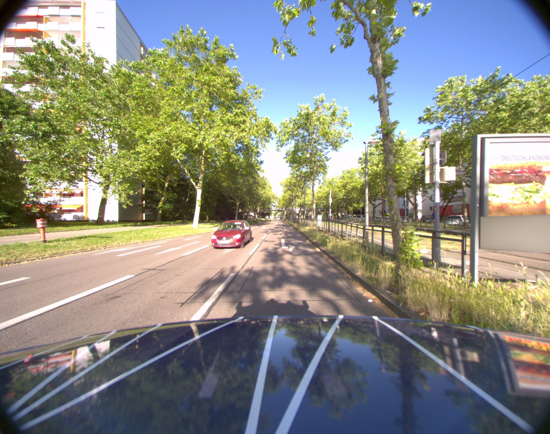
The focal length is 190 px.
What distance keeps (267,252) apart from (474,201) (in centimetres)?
750

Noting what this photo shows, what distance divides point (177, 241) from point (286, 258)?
10530 millimetres

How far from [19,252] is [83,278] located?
5838mm

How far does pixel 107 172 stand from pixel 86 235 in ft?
17.5

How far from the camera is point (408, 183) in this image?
13.9ft

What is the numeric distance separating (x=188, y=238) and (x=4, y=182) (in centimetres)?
1271

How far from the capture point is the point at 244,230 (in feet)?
40.3

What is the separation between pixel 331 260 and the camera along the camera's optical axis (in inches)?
262

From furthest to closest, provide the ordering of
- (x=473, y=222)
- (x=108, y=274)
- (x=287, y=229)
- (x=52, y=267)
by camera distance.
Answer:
(x=287, y=229) → (x=52, y=267) → (x=108, y=274) → (x=473, y=222)

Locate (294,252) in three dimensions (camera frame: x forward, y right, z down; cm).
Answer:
(916, 89, 156)

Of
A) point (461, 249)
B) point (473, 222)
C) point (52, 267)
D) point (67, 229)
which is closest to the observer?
point (473, 222)

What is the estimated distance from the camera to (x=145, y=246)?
12.1 meters

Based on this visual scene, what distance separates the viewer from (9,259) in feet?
24.7

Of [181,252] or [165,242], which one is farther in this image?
[165,242]

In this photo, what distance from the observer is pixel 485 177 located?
3.14m

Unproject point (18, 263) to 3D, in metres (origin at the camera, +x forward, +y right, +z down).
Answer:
(7.50, -10.00, 1.72)

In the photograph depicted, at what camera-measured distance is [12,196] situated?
14.1 m

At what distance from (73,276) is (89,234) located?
11301mm

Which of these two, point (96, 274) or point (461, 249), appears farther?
point (96, 274)

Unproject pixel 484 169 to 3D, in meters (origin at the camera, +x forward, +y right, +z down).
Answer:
(3.17, 3.42, -0.81)

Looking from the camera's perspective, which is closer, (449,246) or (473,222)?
(473,222)

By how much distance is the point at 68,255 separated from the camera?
9.05 metres

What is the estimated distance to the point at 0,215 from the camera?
42.3 ft
